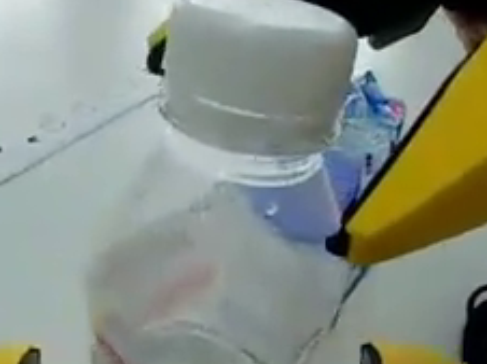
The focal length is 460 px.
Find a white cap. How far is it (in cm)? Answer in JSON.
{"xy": [257, 63], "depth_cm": 6.3}
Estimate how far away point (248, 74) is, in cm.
6.4
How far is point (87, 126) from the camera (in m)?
0.39
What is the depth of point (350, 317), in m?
0.24
